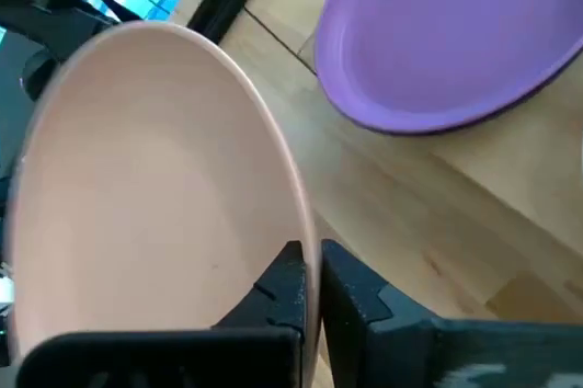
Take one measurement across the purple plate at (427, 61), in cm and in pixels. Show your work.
Real size ~ 16.4 cm
Edge pixels: (317, 66), (563, 66)
Apparent size = 563 - 317 = 246 px
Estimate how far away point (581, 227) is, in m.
0.196
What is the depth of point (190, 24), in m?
0.539
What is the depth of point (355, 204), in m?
0.330
